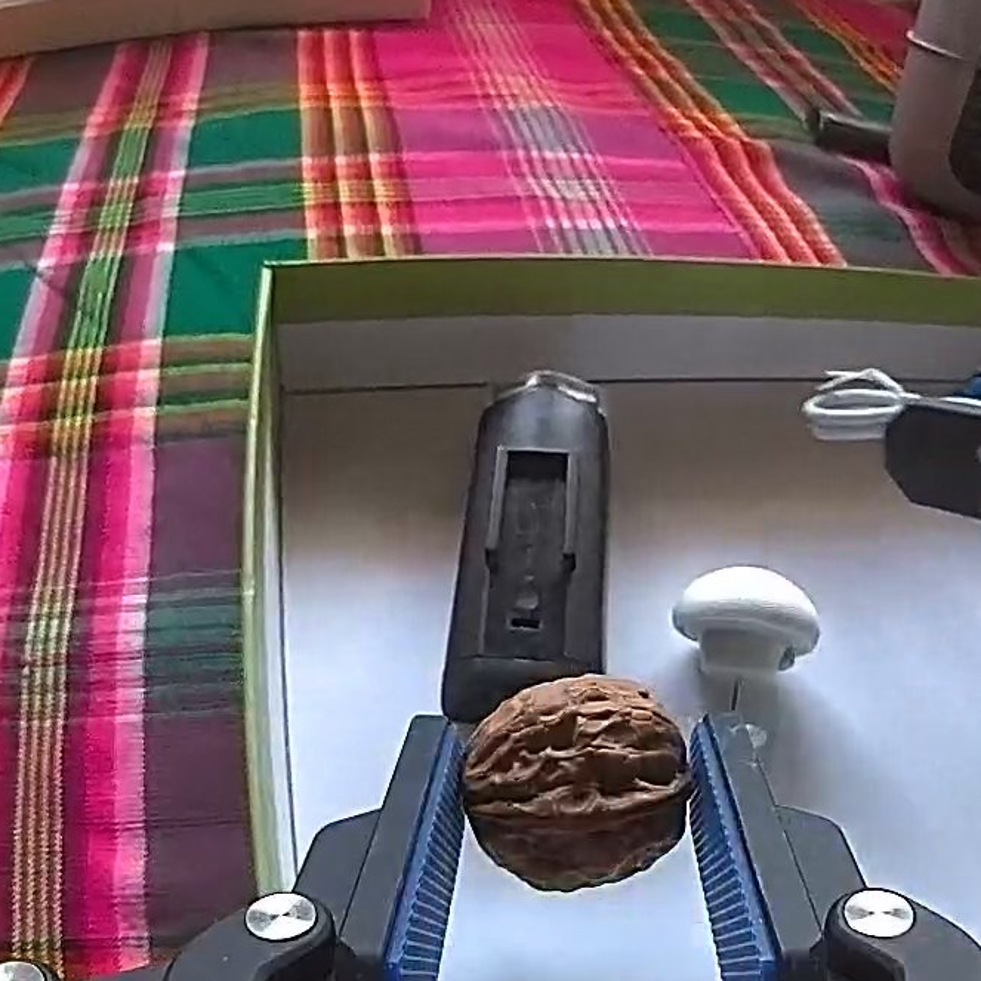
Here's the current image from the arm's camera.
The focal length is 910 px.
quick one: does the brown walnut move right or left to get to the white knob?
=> Right
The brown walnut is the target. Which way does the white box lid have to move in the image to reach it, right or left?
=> Left
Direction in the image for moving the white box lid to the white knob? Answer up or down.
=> Up
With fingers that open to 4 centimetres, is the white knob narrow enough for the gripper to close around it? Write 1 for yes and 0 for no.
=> 1
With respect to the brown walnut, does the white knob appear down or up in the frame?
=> Up
